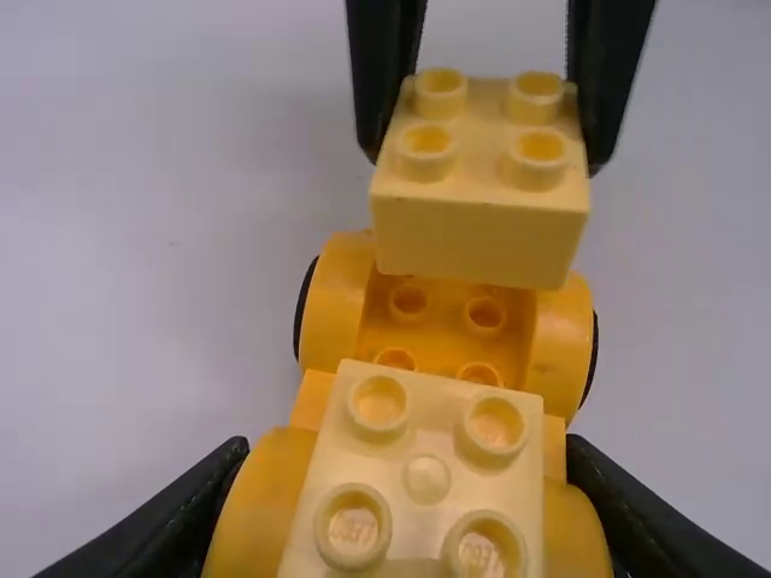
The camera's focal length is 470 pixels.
How far from the camera would you say the black wheels is? (in inches) Digits only.
Answer: 3.8
In the left-right direction, how far is the held yellow block seen at (476, 236) from the fingers? (in inches) Digits only. Count right as positive.
Answer: 0.5
How far is the seated yellow block seen at (424, 473) from the end effector fingertips? (in inches) Digits only.
Answer: 1.3
Please tell me the depth of the held yellow block seen at (476, 236) as seen from the camera. (in inches) Digits only.
Answer: 2.9
